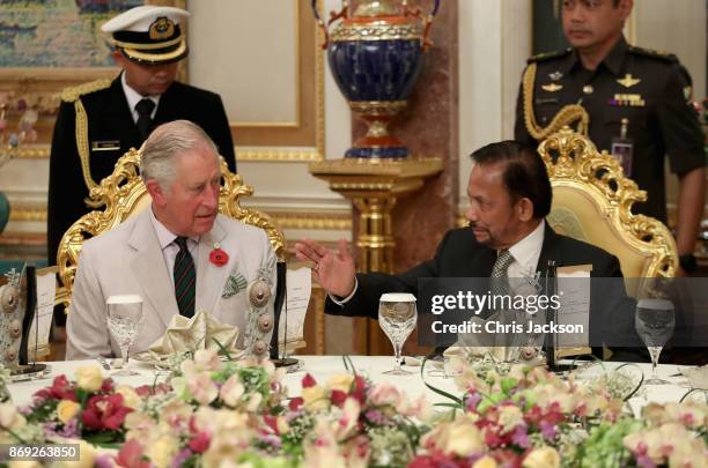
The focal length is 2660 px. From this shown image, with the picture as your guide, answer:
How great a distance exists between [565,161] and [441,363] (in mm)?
1967

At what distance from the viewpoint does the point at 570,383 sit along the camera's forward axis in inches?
165

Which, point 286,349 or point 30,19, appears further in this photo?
point 30,19

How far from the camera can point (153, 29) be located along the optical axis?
29.6ft

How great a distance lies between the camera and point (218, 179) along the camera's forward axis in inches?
264

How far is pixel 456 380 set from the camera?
4332 mm

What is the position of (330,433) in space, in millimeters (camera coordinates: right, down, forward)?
(-31, 261, 3465)

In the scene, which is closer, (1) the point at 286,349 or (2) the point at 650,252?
(1) the point at 286,349

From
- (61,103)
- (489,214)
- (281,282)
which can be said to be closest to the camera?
(281,282)

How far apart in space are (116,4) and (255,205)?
106 centimetres

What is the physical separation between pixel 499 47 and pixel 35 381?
16.6 feet

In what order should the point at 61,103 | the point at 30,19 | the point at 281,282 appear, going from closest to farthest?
the point at 281,282
the point at 61,103
the point at 30,19

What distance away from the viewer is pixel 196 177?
660 cm

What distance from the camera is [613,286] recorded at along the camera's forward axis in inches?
241

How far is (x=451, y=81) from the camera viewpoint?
10.2 m

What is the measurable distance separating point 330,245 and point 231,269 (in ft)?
13.6

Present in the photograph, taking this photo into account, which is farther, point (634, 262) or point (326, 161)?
point (326, 161)

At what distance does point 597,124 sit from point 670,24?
2177 mm

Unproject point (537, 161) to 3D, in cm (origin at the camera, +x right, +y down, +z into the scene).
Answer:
(47, -19, 685)

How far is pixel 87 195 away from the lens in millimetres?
9172

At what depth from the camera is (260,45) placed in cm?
1111

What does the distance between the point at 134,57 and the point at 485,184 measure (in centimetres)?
247

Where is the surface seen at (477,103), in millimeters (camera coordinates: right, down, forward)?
(478, -507, 10305)
